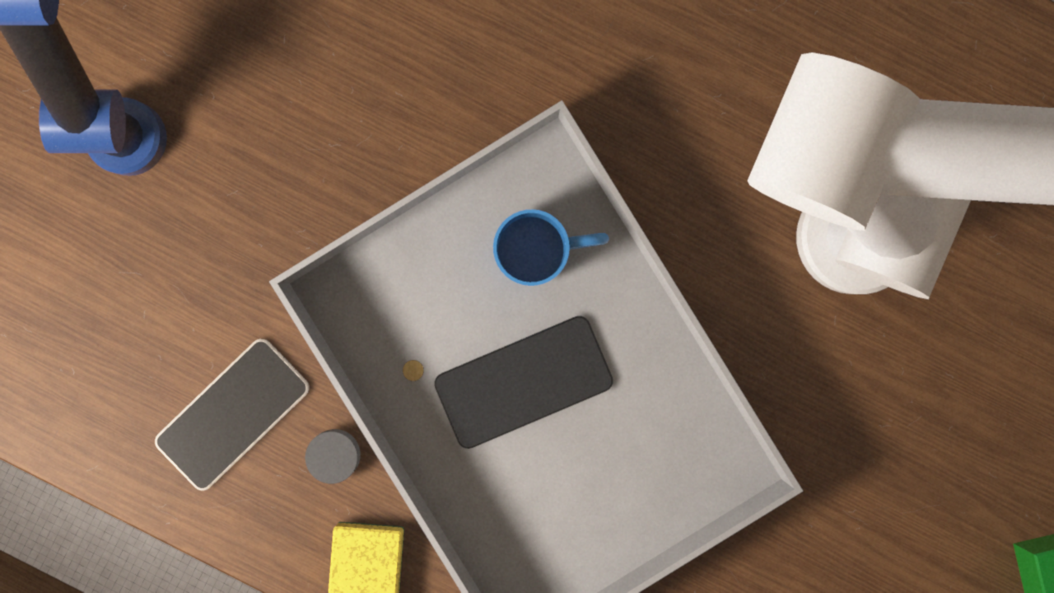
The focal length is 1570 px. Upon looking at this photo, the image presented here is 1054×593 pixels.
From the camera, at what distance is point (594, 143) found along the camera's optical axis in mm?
1441

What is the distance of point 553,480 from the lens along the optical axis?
4.726ft

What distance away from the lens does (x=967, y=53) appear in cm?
144.1

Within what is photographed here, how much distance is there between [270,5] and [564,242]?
0.351 metres

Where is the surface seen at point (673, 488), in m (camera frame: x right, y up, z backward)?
(0.134, -0.176, -1.440)

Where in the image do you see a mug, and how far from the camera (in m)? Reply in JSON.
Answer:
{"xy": [536, 246], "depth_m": 1.435}

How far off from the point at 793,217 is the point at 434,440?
15.28 inches

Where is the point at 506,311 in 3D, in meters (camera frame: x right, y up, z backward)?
(-0.019, -0.014, -1.439)

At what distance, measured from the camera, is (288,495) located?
1.443 m

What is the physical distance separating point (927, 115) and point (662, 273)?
0.429m

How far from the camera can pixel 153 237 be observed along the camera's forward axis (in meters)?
1.442

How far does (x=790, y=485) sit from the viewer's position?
1.384 m

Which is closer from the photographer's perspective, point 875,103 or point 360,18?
point 875,103

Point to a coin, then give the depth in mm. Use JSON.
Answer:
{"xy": [412, 370], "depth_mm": 1438}

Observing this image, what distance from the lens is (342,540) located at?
1.412m

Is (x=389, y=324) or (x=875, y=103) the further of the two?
(x=389, y=324)

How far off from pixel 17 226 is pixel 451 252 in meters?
0.400

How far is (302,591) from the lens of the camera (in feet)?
4.738

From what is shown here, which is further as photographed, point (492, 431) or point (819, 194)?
point (492, 431)
